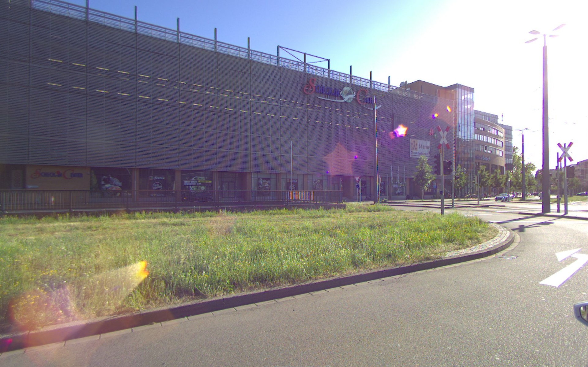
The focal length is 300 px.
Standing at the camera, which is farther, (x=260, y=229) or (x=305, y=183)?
(x=305, y=183)

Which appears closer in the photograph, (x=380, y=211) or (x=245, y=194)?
(x=380, y=211)

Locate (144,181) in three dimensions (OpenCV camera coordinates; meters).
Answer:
(-20.54, -0.61, 40.86)

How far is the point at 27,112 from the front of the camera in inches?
1357

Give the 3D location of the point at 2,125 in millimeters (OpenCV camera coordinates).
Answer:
(-32240, -6385, 33089)

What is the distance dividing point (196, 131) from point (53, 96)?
16.6m

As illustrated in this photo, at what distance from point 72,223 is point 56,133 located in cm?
3217

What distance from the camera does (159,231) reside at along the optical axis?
890 cm

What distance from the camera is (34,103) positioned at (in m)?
34.6

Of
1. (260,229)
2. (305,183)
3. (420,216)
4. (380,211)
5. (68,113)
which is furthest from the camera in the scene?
(305,183)

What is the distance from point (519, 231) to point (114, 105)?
141 feet

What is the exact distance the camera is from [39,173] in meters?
35.1

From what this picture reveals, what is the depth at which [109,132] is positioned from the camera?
125ft

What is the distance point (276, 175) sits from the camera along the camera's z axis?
50839mm

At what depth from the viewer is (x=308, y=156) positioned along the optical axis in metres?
53.5

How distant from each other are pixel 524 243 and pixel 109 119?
142ft

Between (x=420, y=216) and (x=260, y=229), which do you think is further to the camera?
(x=420, y=216)

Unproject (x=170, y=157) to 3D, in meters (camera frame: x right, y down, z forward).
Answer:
(-17.47, -3.70, 41.82)

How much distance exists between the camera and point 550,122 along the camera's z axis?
19.7 meters

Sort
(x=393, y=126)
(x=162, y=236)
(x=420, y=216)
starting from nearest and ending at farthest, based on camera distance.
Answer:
(x=162, y=236)
(x=420, y=216)
(x=393, y=126)

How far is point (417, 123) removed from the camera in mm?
68781

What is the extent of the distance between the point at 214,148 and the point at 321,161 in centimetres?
1938

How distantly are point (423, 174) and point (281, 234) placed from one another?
52.4 m
